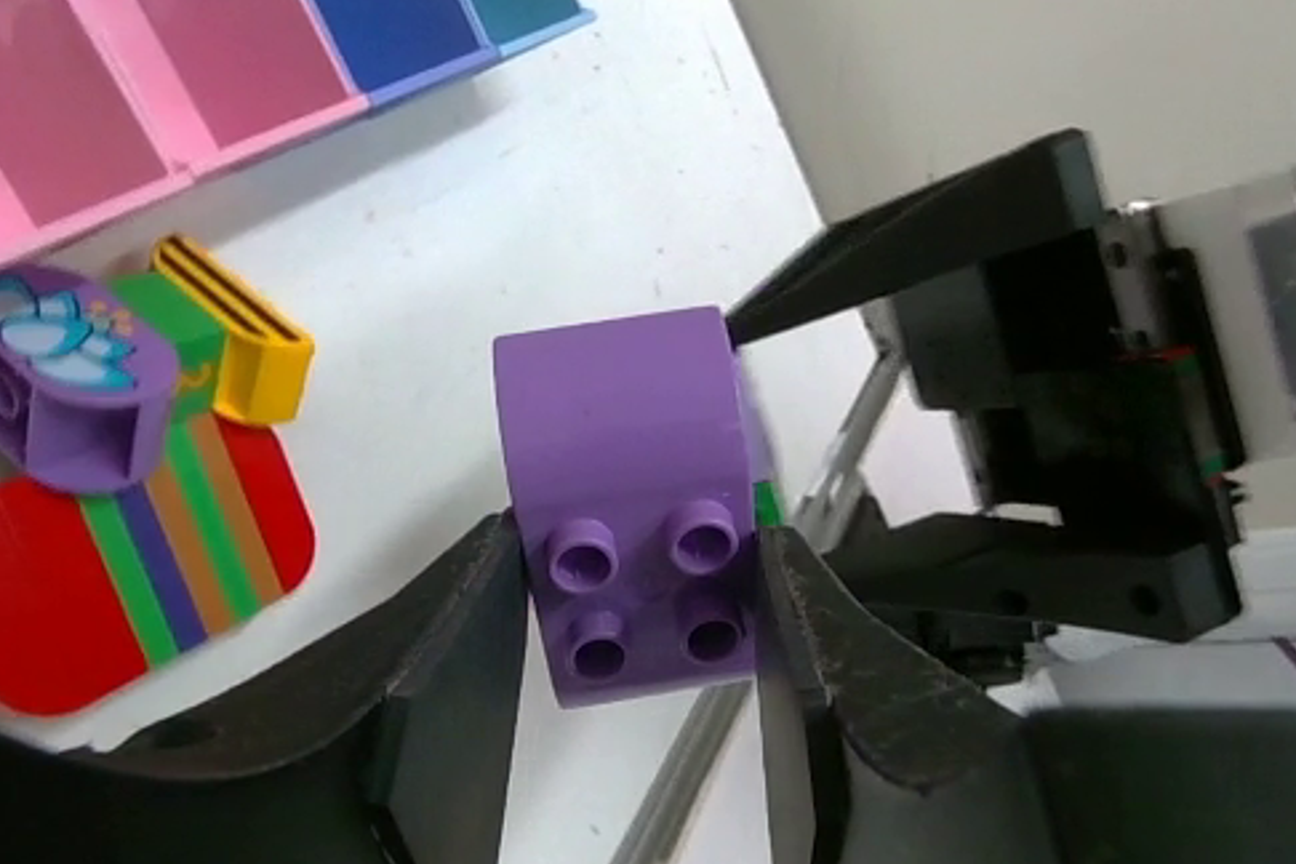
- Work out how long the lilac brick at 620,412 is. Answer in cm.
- 5.4 centimeters
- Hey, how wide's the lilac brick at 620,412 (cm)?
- 3.1 centimeters
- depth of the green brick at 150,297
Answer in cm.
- 30.0 centimeters
